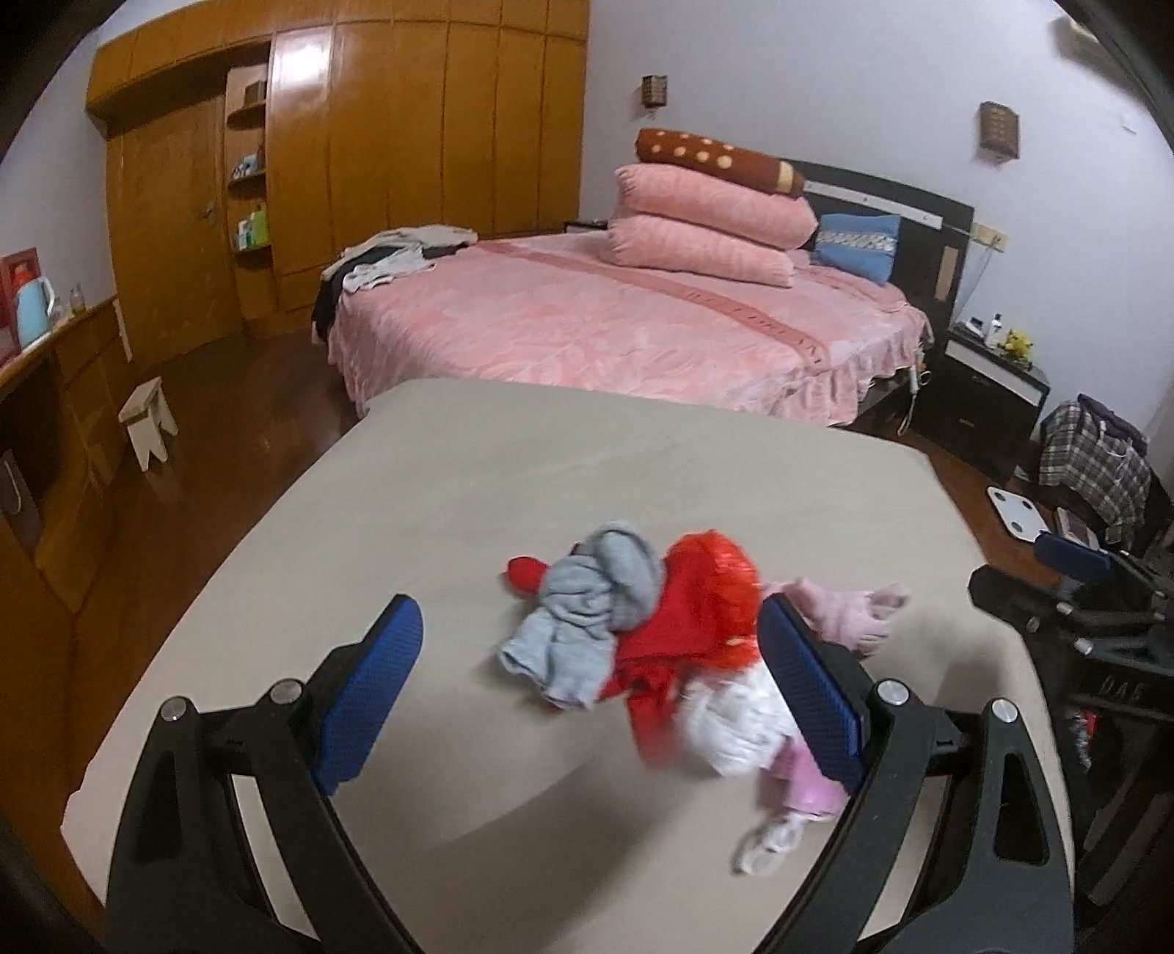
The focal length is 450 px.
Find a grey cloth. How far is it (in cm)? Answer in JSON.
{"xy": [601, 591], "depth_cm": 18.1}
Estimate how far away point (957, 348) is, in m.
1.251
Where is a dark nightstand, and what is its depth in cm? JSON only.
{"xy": [968, 415], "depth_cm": 129.0}
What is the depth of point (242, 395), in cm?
161.5
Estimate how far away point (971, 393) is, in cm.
125.2
